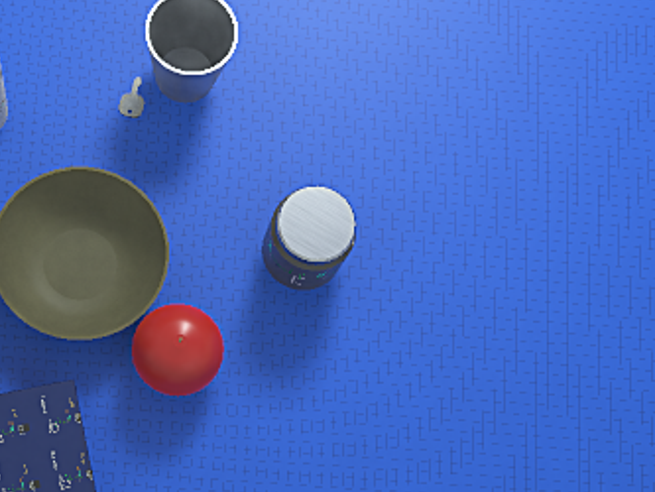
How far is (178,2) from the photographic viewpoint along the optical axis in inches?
53.05

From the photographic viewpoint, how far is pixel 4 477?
123.2cm

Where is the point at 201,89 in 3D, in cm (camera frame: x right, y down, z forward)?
(-11.9, -14.7, 137.5)

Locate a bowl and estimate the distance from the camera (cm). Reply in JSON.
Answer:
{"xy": [79, 252], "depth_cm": 135.4}

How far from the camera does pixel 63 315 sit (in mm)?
1328

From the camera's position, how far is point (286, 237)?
1.288 m

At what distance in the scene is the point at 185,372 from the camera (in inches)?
50.14

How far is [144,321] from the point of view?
1294mm

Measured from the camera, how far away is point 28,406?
1252mm

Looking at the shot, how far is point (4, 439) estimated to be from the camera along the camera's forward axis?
48.85 inches
